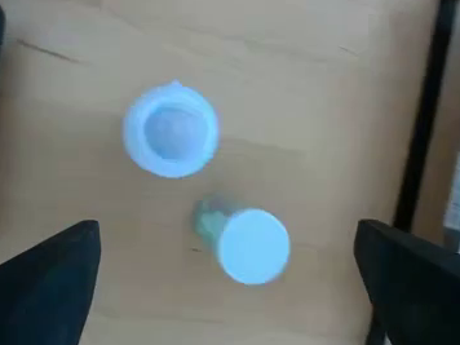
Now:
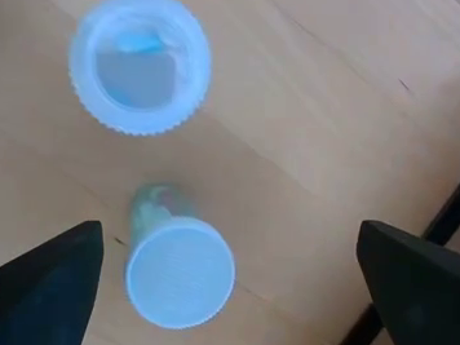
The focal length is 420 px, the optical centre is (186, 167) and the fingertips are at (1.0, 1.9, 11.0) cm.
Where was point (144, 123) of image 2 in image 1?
[189, 165]
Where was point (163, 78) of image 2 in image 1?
[192, 132]
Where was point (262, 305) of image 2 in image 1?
[318, 251]
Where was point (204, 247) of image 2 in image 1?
[260, 225]
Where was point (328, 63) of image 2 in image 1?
[285, 60]
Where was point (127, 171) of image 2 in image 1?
[179, 197]
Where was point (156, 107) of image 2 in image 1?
[195, 152]
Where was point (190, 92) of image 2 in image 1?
[211, 134]
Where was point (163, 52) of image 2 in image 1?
[187, 118]
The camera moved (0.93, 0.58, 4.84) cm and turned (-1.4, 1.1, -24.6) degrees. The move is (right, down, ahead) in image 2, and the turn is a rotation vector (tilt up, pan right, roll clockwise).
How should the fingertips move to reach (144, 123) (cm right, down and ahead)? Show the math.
Match in image 1: (189, 165)
Lens distortion: small
Corrected for the turn = (189, 165) rotated by (1.4, -1.1, 24.6) degrees = (184, 155)
Parallax in x = 184 − 144 = 40 px
Pixels from centre = 184 − 186 = -2 px
Depth = (focal length × move right − pixels from centre × move ahead) / parallax = (420 × 0.93 − (-2) × 4.84) / 40 = (390.6 − (-9.68)) / 40 = 400.28 / 40 = 10.0 cm
Right of the camera = (x − centre x) × depth / focal length = (144 − 186) × 10.0 / 420 = -1.0 cm
Down from the camera = (y − centre y) × depth / focal length = (123 − 167) × 10.0 / 420 = -1.0 cm
Offset = (right, down, depth) − fingertips = (-1.0, -1.0, 10.0) − (1.0, 1.9, 11.0) = (-2.0, -2.9, -1.0) cm
Between the fingers? no
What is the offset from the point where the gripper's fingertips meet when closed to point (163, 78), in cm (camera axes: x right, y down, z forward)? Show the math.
Match in image 1: (192, 132)
Lens distortion: small
Corrected for the turn = (192, 132) rotated by (1.4, -1.1, 24.6) degrees = (200, 126)
Parallax in y = 126 − 78 = 48 px
Pixels from centre = 126 − 167 = -41 px
Depth = (focal length × move down − pixels from centre × move ahead) / parallax = (420 × 0.58 − (-41) × 4.84) / 48 = (243.6 − (-198.44)) / 48 = 442.04 / 48 = 9.2 cm
Right of the camera = (x − centre x) × depth / focal length = (163 − 186) × 9.2 / 420 = -0.5 cm
Down from the camera = (y − centre y) × depth / focal length = (78 − 167) × 9.2 / 420 = -1.9 cm
Offset = (right, down, depth) − fingertips = (-0.5, -1.9, 9.2) − (1.0, 1.9, 11.0) = (-1.5, -3.8, -1.8) cm
Between the fingers? no
